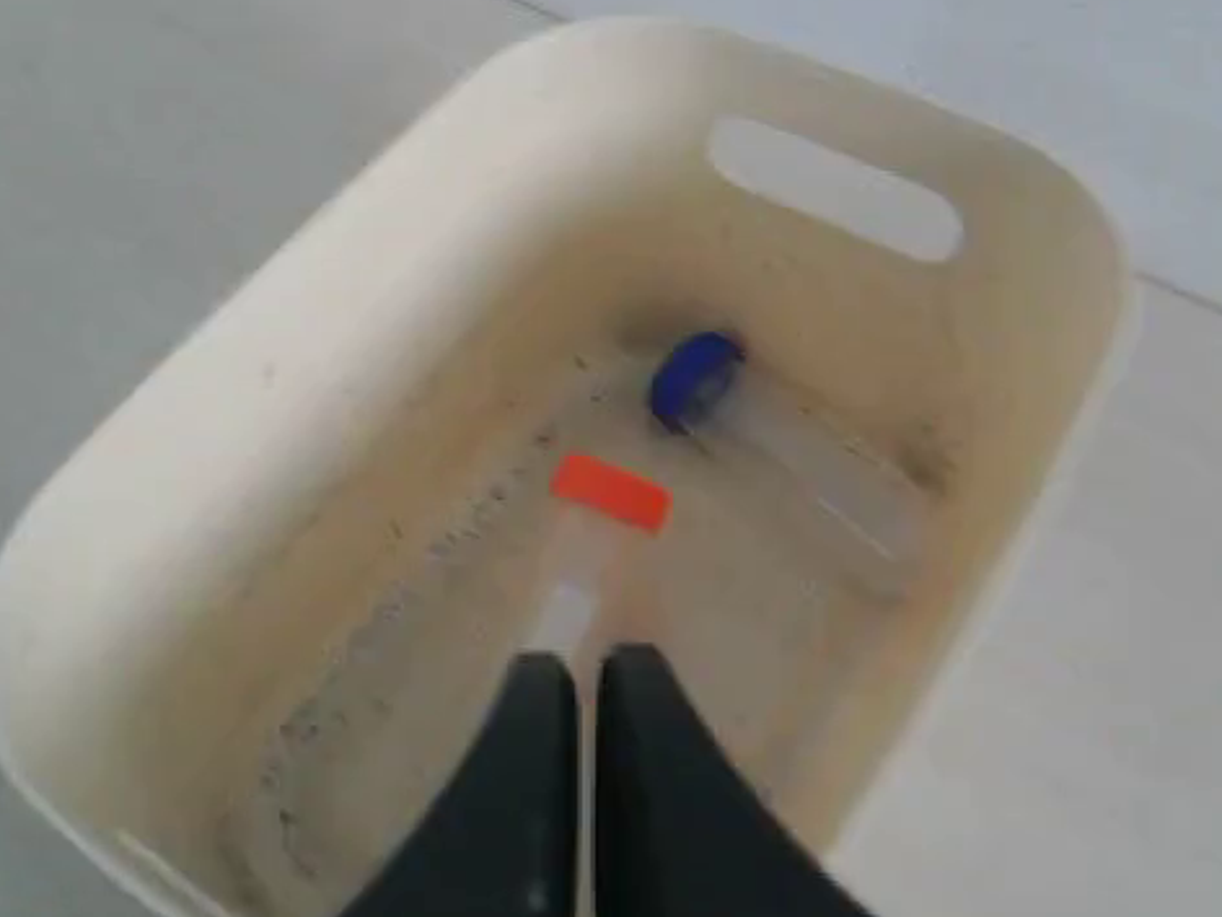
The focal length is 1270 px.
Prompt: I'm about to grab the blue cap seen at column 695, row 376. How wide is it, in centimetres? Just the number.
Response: 2.3

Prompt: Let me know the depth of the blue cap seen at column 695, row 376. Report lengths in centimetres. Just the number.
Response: 41.2

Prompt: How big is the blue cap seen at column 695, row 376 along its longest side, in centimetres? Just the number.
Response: 3.6

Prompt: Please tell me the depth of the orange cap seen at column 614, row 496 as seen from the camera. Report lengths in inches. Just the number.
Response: 16.4

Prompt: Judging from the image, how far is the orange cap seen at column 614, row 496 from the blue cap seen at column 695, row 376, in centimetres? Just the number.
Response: 4.7

